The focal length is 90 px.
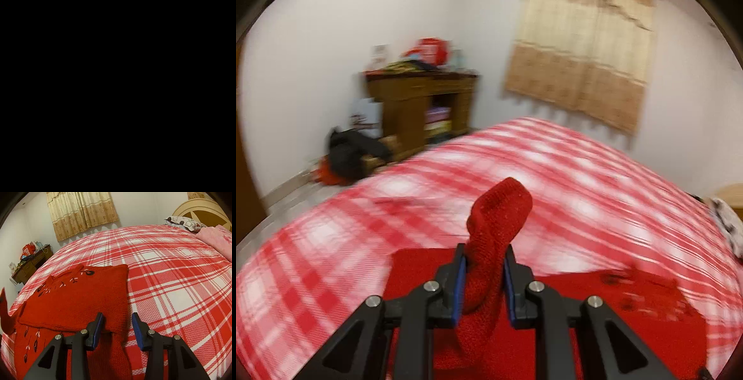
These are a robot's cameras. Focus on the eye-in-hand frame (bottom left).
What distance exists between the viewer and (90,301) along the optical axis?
15.9 cm

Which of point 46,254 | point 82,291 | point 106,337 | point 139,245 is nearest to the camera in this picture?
point 106,337

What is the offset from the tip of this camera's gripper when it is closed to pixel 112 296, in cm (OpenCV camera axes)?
(-0.8, -2.7, 3.2)

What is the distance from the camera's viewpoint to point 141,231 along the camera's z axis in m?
0.515

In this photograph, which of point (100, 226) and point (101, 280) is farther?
point (100, 226)

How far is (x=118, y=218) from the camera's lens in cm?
154.6

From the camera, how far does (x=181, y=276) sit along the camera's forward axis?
0.499ft

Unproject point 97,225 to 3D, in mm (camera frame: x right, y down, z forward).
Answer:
(-431, -1517, 1590)

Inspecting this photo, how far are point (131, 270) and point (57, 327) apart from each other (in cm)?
19.7

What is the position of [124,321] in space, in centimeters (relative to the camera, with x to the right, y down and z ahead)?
(1.1, 4.4, 12.1)

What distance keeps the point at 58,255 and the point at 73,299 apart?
0.633 metres

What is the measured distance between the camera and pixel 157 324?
103 millimetres

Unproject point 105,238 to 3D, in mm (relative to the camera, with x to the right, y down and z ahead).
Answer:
(-76, -357, 522)

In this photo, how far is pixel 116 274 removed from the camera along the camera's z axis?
0.210 metres

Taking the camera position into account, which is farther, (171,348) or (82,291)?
(82,291)

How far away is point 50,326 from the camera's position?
4.78 inches

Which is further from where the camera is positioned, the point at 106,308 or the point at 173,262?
the point at 173,262

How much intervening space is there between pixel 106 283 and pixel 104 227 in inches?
84.62

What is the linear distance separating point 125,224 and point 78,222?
1.121 m

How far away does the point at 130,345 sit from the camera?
3.72 inches

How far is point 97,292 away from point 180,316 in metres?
0.155

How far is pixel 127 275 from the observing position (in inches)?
7.59

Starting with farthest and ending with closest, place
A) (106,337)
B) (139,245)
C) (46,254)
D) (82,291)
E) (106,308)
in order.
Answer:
1. (46,254)
2. (139,245)
3. (82,291)
4. (106,308)
5. (106,337)

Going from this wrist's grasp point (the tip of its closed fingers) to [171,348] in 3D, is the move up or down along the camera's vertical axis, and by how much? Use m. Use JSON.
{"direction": "down", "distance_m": 0.019}

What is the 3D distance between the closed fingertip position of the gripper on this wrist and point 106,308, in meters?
0.024

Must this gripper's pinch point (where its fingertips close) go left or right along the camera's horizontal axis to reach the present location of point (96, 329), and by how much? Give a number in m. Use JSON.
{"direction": "left", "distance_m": 0.022}

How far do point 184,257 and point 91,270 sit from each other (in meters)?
0.300
